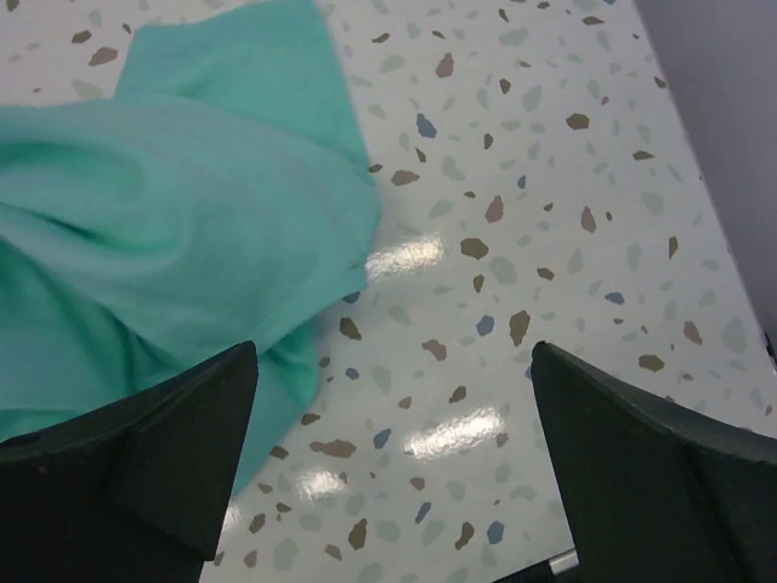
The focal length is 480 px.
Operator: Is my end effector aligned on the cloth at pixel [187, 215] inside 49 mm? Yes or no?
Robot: no
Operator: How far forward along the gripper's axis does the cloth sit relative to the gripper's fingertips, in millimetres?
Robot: 100 mm
